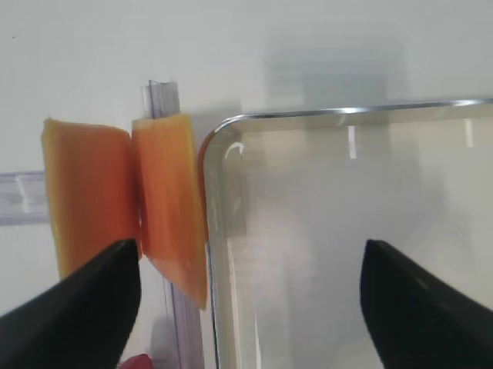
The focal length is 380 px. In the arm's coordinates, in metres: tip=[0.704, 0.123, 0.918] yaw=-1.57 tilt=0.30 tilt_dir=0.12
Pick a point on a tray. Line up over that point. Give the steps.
Tray: pixel (305, 184)
Spot straight below the gripper: (253, 196)
Error right in the picture ~ 0.033 m
Error up in the picture ~ 0.008 m
Picture right, in the arm's axes = (cos(yaw), sin(yaw)) = (cos(-1.57), sin(-1.57)) = (0.001, -1.000)
Picture up, in the arm's axes = (-sin(yaw), cos(yaw)) = (1.000, 0.001)
Move = error right * picture right + error up * picture up = 0.033 * (0.001, -1.000) + 0.008 * (1.000, 0.001) = (0.008, -0.033) m
New position = tip + move = (0.704, 0.123) + (0.008, -0.033) = (0.712, 0.090) m
Length of the move = sqrt(0.008**2 + (-0.033)**2) = 0.034 m
Lined up to begin with (within 0.02 m)? 0.034 >= 0.02, so no
